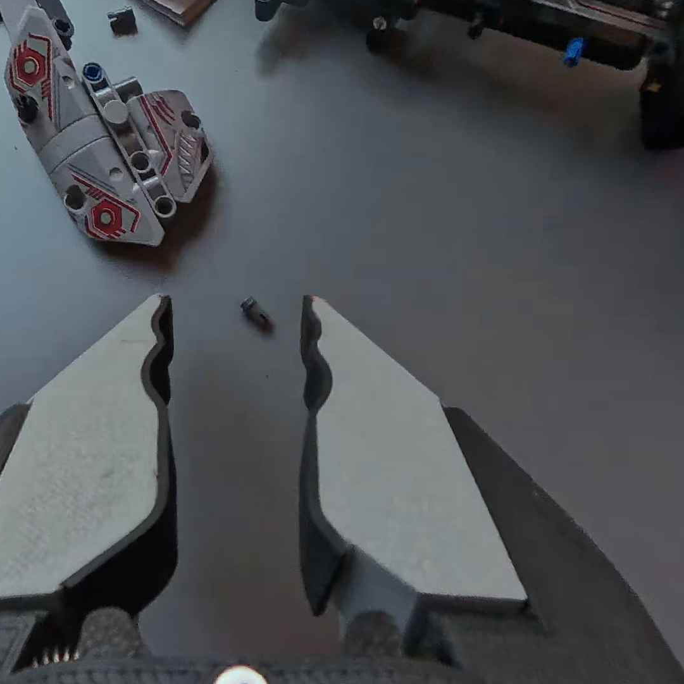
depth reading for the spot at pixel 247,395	15.9 cm
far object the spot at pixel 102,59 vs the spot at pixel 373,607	the spot at pixel 102,59
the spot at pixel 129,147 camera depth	15.5 cm
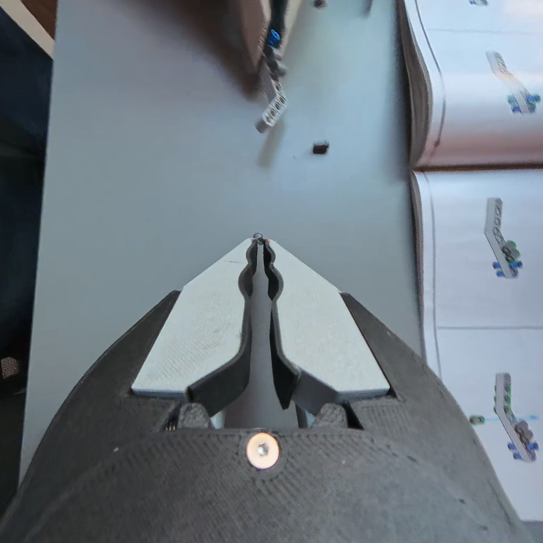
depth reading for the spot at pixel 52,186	16.9 cm
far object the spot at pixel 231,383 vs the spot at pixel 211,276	the spot at pixel 211,276
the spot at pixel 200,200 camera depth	16.9 cm
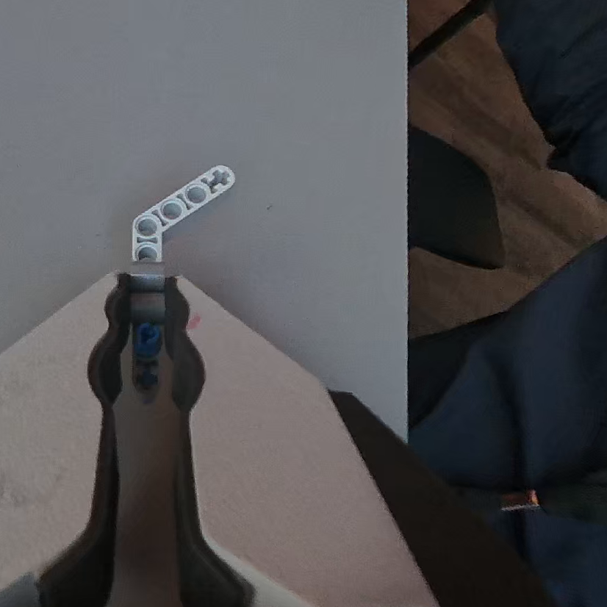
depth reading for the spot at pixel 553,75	48.6 cm
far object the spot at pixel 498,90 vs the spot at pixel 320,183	the spot at pixel 498,90
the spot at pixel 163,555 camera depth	14.5 cm
